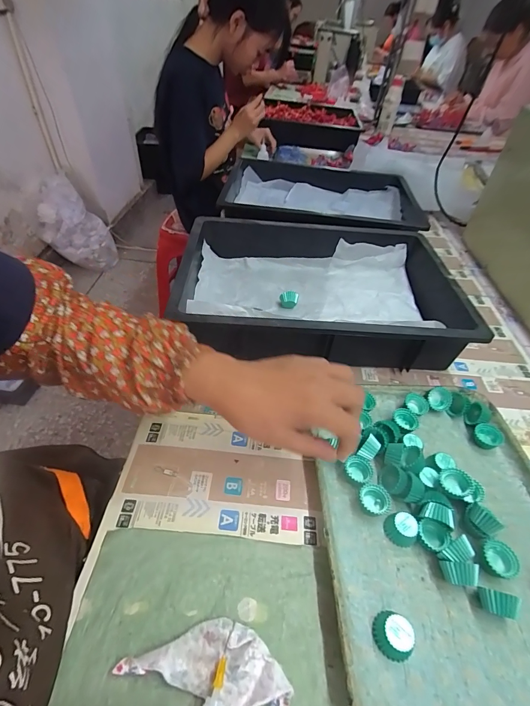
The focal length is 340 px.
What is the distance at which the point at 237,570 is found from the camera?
31.5cm

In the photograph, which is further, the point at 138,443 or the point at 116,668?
the point at 138,443

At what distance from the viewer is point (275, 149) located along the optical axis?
50.59 inches

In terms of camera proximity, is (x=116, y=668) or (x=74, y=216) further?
(x=74, y=216)

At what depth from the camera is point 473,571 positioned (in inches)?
12.00

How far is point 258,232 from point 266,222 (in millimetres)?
23

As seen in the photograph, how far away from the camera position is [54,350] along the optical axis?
32.5cm

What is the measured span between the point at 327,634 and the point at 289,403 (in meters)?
0.200

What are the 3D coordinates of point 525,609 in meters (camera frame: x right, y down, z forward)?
(0.239, 0.235, 0.308)

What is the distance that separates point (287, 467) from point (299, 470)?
0.014 metres

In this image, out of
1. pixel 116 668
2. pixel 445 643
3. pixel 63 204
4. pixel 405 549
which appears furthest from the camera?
pixel 63 204

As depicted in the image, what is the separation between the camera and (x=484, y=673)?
0.274 m

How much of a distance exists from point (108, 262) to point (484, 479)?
2.167m

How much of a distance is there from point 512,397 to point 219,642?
503 millimetres

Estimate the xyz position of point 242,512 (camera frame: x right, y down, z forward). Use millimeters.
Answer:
(-24, 168, 354)

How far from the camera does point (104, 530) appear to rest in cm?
33.3

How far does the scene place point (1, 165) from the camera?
1.628 m

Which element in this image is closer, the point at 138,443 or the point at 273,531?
the point at 273,531

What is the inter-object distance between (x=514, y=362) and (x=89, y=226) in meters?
2.012

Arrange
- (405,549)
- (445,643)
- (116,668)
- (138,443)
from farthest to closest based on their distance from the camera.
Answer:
1. (138,443)
2. (405,549)
3. (445,643)
4. (116,668)

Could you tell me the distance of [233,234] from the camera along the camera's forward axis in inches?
25.98

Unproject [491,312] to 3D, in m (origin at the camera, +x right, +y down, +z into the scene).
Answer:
(0.443, -0.079, 0.657)

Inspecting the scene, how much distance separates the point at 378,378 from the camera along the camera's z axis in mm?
515
